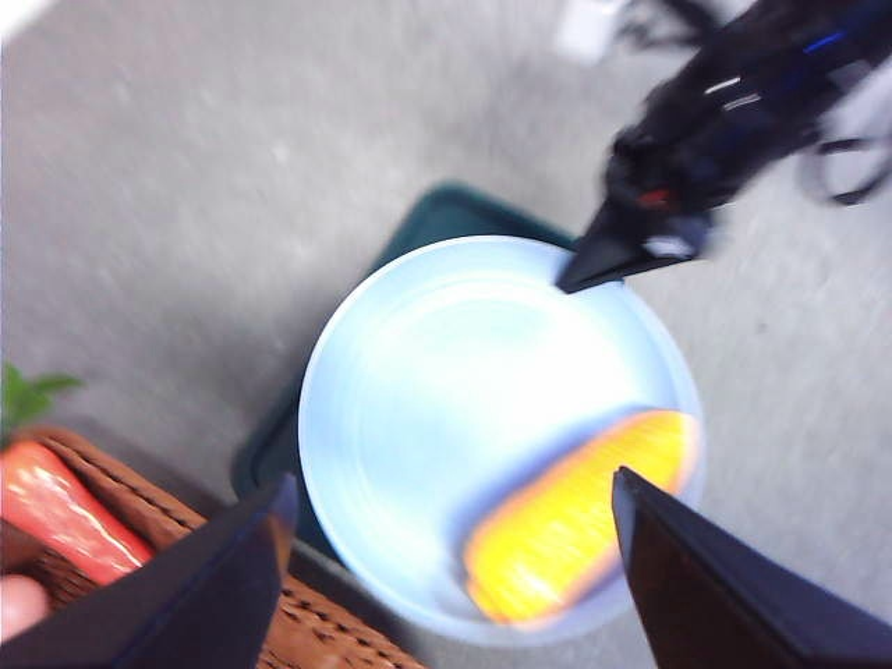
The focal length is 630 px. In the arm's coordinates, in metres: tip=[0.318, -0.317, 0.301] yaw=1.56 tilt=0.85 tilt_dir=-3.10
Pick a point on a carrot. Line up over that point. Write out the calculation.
Carrot: at (56, 501)
Going straight down, the gripper lands at: (484, 589)
Offset right in the image ≈ -0.220 m
Offset up in the image ≈ 0.047 m
Image right, in the arm's axes = (cos(yaw), sin(yaw)) = (cos(1.56), sin(1.56)) = (0.011, 1.000)
Image up, in the arm's axes = (-sin(yaw), cos(yaw)) = (-1.000, 0.011)
Move = offset right * image right + offset up * image up = -0.220 * (0.011, 1.000) + 0.047 * (-1.000, 0.011) = (-0.049, -0.219) m
Goal = tip + move = (0.318, -0.317) + (-0.049, -0.219) = (0.269, -0.536) m
Length of the move = sqrt((-0.049)^2 + (-0.219)^2) = 0.224 m
Lined up to begin with (within 0.02 m)? 0.224 >= 0.02, so no
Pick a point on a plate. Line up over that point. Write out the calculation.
Plate: at (460, 363)
Going straight down, the gripper lands at: (484, 589)
Offset right in the image ≈ -0.009 m
Offset up in the image ≈ 0.113 m
Image right, in the arm's axes = (cos(yaw), sin(yaw)) = (cos(1.56), sin(1.56)) = (0.011, 1.000)
Image up, in the arm's axes = (-sin(yaw), cos(yaw)) = (-1.000, 0.011)
Move = offset right * image right + offset up * image up = -0.009 * (0.011, 1.000) + 0.113 * (-1.000, 0.011) = (-0.113, -0.008) m
Goal = tip + move = (0.318, -0.317) + (-0.113, -0.008) = (0.205, -0.325) m
Length of the move = sqrt((-0.113)^2 + (-0.008)^2) = 0.113 m
Lined up to begin with (within 0.02 m)? 0.113 >= 0.02, so no
